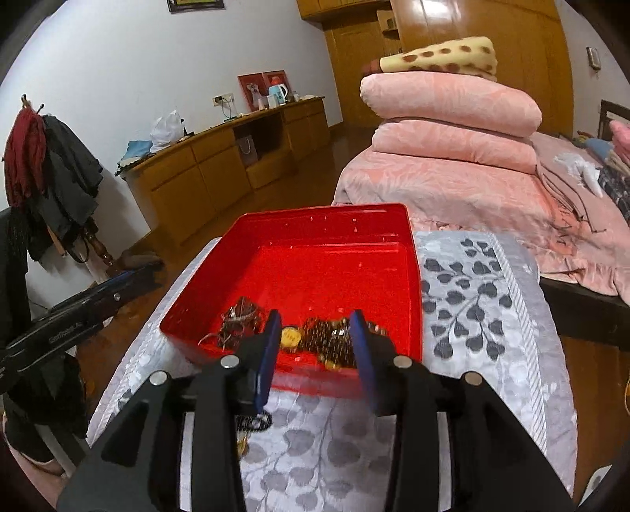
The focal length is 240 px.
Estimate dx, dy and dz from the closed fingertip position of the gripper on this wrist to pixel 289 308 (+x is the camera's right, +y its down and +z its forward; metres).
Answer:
(-0.034, 0.025, 0.164)

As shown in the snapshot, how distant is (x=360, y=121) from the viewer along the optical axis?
3.421 m

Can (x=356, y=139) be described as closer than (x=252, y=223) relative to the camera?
No

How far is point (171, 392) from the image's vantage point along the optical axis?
0.061 metres

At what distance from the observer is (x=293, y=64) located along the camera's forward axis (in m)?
2.383

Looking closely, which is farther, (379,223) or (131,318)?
(131,318)

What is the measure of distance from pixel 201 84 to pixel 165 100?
15.61 inches

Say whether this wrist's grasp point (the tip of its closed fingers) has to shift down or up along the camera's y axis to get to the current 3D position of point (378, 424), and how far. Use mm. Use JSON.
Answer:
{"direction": "down", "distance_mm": 105}

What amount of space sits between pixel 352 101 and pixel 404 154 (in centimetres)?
328.3

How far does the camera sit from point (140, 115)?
1.246m

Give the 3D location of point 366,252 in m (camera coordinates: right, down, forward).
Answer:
(0.072, -0.008, 0.341)

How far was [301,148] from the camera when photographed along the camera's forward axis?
226.1 cm

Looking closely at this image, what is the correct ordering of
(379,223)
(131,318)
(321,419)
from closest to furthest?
1. (321,419)
2. (379,223)
3. (131,318)

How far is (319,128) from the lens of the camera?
2.423 m

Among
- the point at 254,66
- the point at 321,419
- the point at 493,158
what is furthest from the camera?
the point at 254,66

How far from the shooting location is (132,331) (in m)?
1.007

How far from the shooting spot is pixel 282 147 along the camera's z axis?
84.50 inches

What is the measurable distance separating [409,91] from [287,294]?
0.742m

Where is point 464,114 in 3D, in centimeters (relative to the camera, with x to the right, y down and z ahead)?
(46.6, -45.5, 55.7)

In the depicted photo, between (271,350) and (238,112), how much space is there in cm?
255.7

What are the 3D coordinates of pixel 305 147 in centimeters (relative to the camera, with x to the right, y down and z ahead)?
(-11.0, -113.7, 230.9)

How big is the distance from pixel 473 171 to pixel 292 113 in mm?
1940

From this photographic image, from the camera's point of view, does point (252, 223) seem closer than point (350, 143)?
Yes

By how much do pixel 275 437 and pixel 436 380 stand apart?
0.174 m

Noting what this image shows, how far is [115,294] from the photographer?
0.122m

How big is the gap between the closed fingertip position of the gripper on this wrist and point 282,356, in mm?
134

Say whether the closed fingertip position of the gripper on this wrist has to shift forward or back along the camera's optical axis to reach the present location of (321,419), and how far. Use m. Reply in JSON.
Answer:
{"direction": "forward", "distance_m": 0.050}
